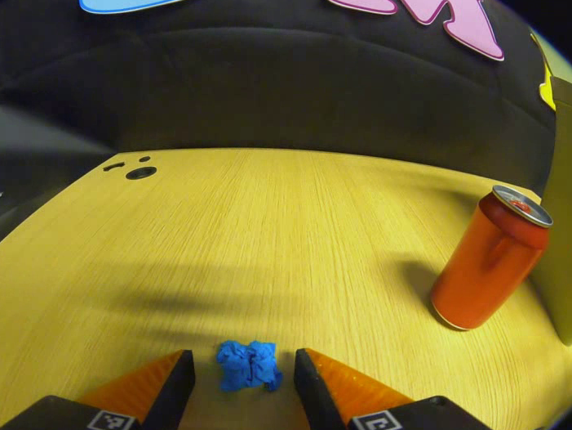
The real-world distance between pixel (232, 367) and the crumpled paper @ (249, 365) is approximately 0.009 m.
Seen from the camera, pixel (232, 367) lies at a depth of 0.112 m.
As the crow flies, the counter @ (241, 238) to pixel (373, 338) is 0.152 m.
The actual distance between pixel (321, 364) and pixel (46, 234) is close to 0.338 m.
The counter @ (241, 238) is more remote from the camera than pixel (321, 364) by 0.131 m.
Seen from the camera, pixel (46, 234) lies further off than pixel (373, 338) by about 0.066 m.
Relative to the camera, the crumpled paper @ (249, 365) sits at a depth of 0.115 m.
